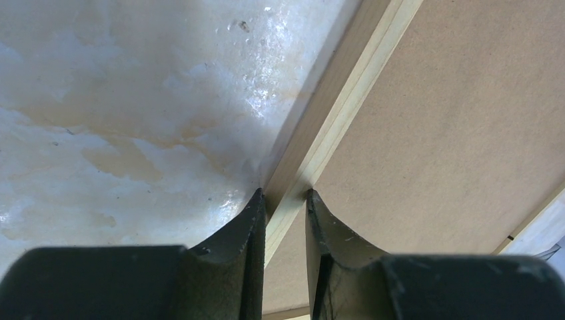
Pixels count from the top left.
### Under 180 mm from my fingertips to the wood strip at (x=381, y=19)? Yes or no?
yes

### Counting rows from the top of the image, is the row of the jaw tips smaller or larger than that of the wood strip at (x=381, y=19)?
larger

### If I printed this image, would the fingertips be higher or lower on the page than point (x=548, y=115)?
lower

